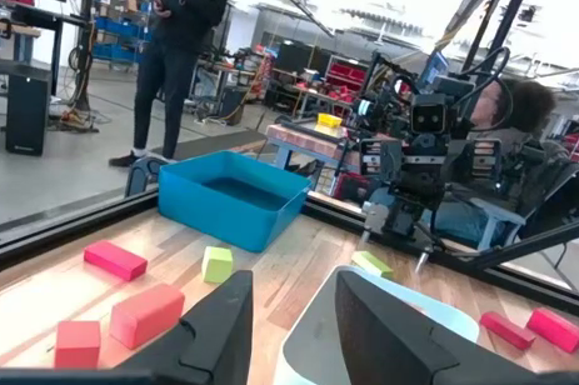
The small red cube @ 109,256 is positioned to the gripper's left.
Relative to the gripper, the orange-red block @ 145,315 is on the left.
